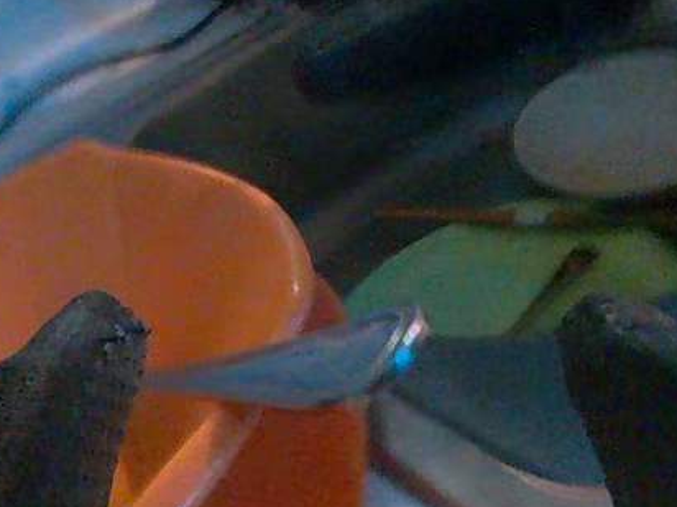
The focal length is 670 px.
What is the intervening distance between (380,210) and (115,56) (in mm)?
236

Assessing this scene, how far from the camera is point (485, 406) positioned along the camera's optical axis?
0.196 metres

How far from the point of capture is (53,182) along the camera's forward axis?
24.2 cm

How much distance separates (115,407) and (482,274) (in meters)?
0.400

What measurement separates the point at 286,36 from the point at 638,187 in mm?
276

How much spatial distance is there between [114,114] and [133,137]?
0.137ft

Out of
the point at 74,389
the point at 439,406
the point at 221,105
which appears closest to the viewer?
the point at 74,389

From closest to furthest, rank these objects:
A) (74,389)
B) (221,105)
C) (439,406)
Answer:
(74,389), (439,406), (221,105)

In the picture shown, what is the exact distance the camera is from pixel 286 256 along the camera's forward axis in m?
0.165

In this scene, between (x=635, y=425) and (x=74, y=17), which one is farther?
(x=74, y=17)

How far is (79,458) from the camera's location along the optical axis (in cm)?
7.2

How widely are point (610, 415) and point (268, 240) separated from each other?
0.352 feet

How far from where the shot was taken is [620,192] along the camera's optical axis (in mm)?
491

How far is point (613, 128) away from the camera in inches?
21.14

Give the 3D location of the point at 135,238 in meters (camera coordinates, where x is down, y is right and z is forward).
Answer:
(-0.005, -0.071, 0.229)

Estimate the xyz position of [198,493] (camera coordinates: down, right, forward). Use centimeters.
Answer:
(4.5, -2.6, 12.1)

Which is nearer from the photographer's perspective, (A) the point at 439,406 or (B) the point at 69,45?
(A) the point at 439,406

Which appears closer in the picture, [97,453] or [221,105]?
[97,453]

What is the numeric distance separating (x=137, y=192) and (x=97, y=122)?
239mm

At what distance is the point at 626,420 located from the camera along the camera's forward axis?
8.5 centimetres

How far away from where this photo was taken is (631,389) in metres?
0.085

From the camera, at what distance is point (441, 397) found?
7.92 inches

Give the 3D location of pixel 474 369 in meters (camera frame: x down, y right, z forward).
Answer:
(0.037, 0.042, 0.207)
